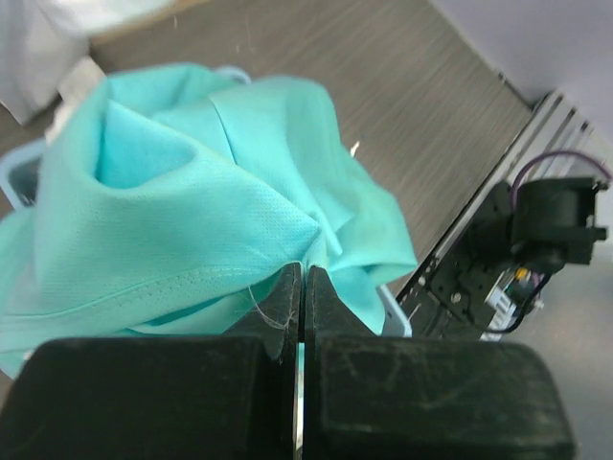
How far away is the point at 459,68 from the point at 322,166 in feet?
1.34

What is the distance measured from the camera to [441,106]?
50.8 cm

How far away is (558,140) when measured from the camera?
563 mm

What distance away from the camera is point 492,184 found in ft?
1.66

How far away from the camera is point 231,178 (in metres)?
0.15

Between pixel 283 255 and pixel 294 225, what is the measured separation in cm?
1.3

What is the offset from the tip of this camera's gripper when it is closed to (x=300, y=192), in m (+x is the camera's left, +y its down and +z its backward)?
(0.001, -0.036, -0.037)

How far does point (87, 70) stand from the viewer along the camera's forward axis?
30.1 cm

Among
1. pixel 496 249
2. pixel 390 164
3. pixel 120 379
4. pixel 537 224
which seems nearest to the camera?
pixel 120 379

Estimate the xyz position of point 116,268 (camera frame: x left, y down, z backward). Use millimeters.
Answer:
(76, 15, -149)

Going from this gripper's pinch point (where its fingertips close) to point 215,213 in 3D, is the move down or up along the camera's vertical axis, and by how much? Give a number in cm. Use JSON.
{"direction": "up", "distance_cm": 2.4}

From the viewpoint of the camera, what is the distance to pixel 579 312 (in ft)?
1.66

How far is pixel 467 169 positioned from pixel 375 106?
0.15 meters

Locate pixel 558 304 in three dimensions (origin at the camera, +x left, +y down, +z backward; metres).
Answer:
(-0.338, 0.097, -0.498)

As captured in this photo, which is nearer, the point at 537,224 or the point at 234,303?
the point at 234,303

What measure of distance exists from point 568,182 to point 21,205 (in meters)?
0.45

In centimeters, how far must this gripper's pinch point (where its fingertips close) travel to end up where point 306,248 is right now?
1.1

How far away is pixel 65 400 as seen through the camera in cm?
3.1

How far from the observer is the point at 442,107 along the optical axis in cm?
50.8

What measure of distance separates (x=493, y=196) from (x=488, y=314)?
155 mm

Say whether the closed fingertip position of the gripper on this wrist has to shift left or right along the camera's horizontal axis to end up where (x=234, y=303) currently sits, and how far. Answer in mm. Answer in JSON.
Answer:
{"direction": "left", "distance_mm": 30}

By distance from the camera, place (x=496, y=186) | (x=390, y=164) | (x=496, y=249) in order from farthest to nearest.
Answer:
(x=496, y=186) > (x=390, y=164) > (x=496, y=249)

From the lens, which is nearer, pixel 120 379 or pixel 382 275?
pixel 120 379

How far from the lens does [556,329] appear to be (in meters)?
0.49

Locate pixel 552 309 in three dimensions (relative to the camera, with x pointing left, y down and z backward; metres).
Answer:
(-0.326, 0.103, -0.493)

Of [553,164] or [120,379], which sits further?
[553,164]

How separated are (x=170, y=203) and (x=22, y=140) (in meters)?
0.30
